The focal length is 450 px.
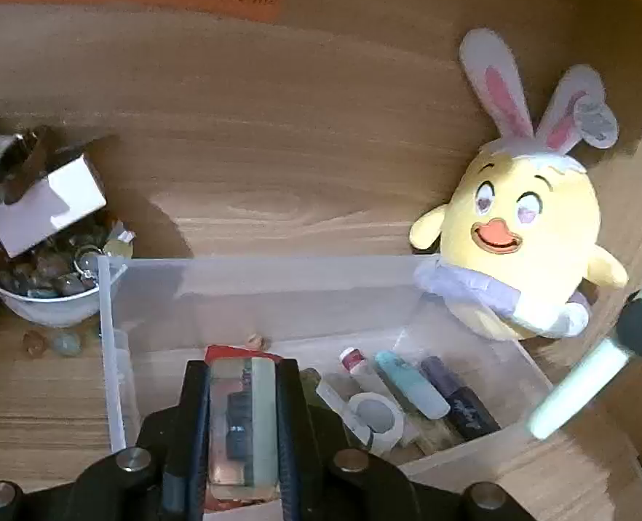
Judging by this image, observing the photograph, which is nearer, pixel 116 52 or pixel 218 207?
pixel 116 52

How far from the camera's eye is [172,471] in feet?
0.239

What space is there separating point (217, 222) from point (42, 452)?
23.1 cm

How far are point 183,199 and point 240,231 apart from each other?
0.197ft

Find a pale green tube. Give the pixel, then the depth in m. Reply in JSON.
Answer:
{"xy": [587, 377], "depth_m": 0.153}

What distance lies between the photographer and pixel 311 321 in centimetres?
33.3

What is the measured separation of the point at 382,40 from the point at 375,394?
0.267 meters

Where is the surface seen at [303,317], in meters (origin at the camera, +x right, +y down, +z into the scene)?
(-0.012, 0.042, 0.327)

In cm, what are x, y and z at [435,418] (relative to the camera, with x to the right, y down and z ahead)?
(8.1, 10.5, 28.5)

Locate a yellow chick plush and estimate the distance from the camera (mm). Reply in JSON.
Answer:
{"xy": [528, 235], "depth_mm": 341}

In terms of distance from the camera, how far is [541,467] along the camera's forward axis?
0.294 m

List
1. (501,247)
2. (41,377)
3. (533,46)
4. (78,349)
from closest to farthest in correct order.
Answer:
(41,377)
(78,349)
(501,247)
(533,46)

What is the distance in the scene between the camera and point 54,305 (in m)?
0.232

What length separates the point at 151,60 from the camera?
0.271 metres

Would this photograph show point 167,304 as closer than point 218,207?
Yes

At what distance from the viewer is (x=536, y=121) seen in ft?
1.291

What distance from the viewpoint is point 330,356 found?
13.11 inches

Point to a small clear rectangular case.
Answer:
[240,434]

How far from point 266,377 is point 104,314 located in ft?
0.430

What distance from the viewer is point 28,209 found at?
0.222m

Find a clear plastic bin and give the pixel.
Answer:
[260, 271]
